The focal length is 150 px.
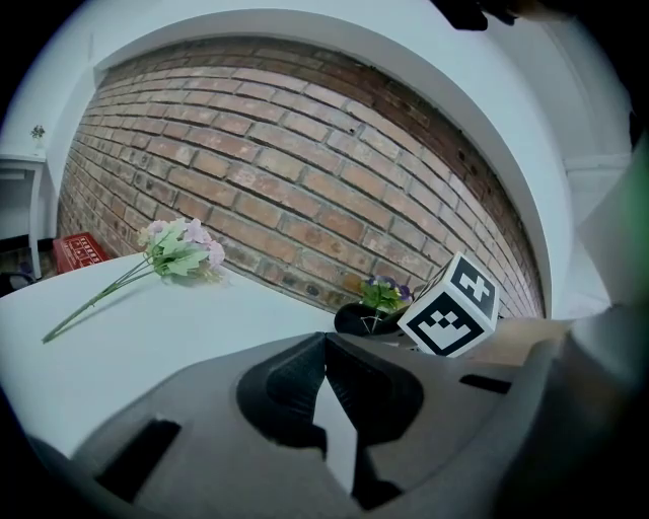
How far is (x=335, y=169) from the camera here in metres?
0.329

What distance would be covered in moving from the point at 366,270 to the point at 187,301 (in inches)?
14.81

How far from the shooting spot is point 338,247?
0.363m

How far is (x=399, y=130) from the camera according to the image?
1.058 ft

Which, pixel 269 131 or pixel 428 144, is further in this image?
pixel 428 144

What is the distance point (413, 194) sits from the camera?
358 millimetres

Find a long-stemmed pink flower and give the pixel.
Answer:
(183, 248)

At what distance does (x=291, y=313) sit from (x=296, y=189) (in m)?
0.278

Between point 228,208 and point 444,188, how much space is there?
0.593m

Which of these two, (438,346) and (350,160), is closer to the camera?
(438,346)

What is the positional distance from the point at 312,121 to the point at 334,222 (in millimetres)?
263

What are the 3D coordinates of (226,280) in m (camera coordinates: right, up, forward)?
(-0.203, -0.046, 0.286)

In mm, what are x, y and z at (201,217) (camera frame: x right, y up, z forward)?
(-305, 102, 313)

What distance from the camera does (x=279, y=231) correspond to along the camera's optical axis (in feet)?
1.121

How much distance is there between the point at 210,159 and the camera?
0.949 feet

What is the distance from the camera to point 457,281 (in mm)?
107

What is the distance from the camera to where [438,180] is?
0.359 metres
